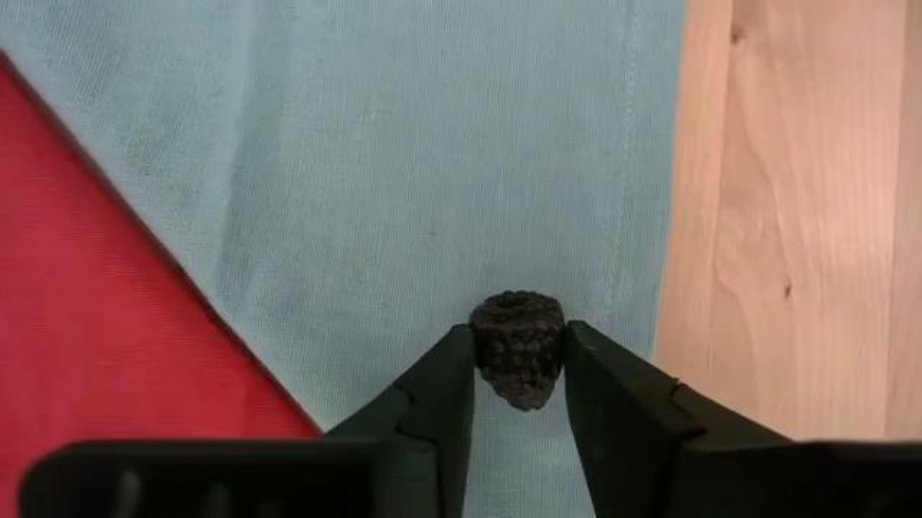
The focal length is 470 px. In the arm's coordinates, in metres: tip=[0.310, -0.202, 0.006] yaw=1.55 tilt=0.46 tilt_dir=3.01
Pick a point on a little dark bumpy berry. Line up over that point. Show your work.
Little dark bumpy berry: pixel (517, 347)
Going straight down, the gripper lands at: (508, 345)
Offset right in the picture ~ 0.000 m
Offset up in the picture ~ 0.000 m
Picture right, in the arm's axes = (cos(yaw), sin(yaw)) = (cos(1.55), sin(1.55)) = (0.021, 1.000)
Picture up, in the arm's axes = (-sin(yaw), cos(yaw)) = (-1.000, 0.021)
Move = offset right * picture right + offset up * picture up = 0.000 * (0.021, 1.000) + 0.000 * (-1.000, 0.021) = (0.000, 0.000) m
New position = tip + move = (0.310, -0.202) + (0.000, 0.000) = (0.310, -0.202) m
Length of the move = sqrt(0.000**2 + 0.000**2) = 0.000 m
Lined up before moving (within 0.02 m)? 0.000 < 0.02, so yes
